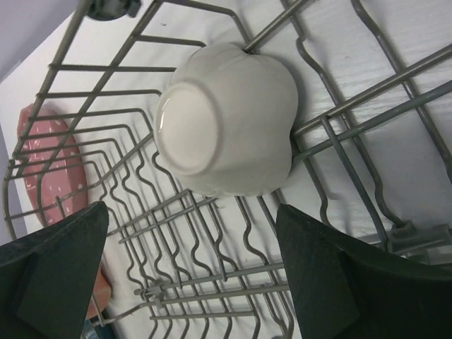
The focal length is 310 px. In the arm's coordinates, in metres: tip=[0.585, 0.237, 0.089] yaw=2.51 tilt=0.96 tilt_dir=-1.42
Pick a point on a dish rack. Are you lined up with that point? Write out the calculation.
Dish rack: pixel (205, 271)
Spot straight below the gripper: (232, 192)
Gap right in the image ≈ -0.054 m
Gap up in the image ≈ -0.090 m
Image right, in the arm's axes = (cos(yaw), sin(yaw)) = (cos(2.51), sin(2.51)) = (-0.807, 0.590)
Image up, in the arm's axes = (-sin(yaw), cos(yaw)) = (-0.590, -0.807)
Move = gap right × image right + gap up × image up = -0.054 × (-0.807, 0.590) + (-0.090) × (-0.590, -0.807) = (0.097, 0.041) m
New position = tip + move = (0.585, 0.237) + (0.097, 0.041) = (0.682, 0.278) m
Distance to move = √(0.097² + 0.041²) = 0.105 m
Lined up (within 0.02 m)? 0.105 ≥ 0.02, so no
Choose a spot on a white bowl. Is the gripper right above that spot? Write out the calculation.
White bowl: pixel (227, 102)
Spot straight below the gripper: (232, 192)
Gap right in the image ≈ 0.002 m
Gap up in the image ≈ 0.050 m
Image right, in the arm's axes = (cos(yaw), sin(yaw)) = (cos(2.51), sin(2.51)) = (-0.807, 0.590)
Image up, in the arm's axes = (-sin(yaw), cos(yaw)) = (-0.590, -0.807)
Move = gap right × image right + gap up × image up = 0.002 × (-0.807, 0.590) + 0.050 × (-0.590, -0.807) = (-0.031, -0.039) m
New position = tip + move = (0.585, 0.237) + (-0.031, -0.039) = (0.554, 0.198) m
Distance to move = √((-0.031)² + (-0.039)²) = 0.050 m
Lined up (within 0.02 m)? 0.050 ≥ 0.02, so no
